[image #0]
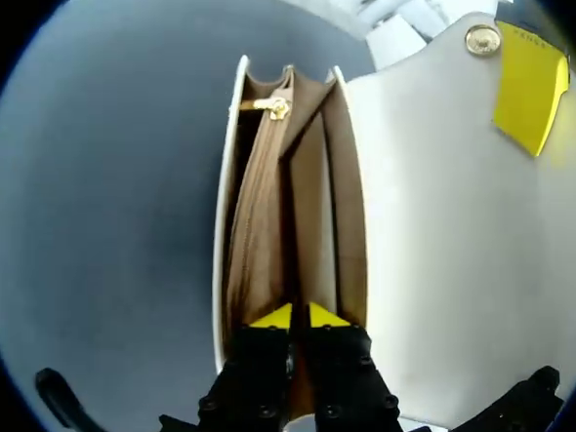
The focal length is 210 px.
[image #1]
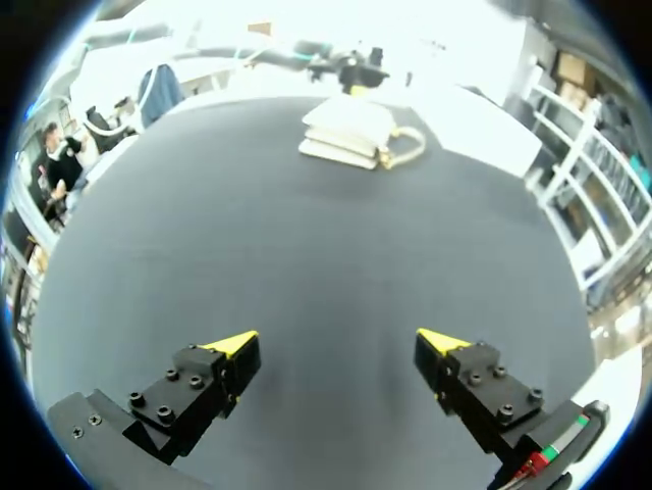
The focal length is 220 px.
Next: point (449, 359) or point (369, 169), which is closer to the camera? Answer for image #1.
point (449, 359)
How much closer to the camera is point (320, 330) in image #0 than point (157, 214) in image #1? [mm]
163
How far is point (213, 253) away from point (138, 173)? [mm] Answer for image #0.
102
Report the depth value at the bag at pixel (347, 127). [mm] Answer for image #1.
309
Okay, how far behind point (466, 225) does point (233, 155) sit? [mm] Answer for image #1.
45
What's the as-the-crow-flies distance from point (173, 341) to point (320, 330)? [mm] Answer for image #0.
144
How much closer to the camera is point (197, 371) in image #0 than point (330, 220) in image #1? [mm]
121
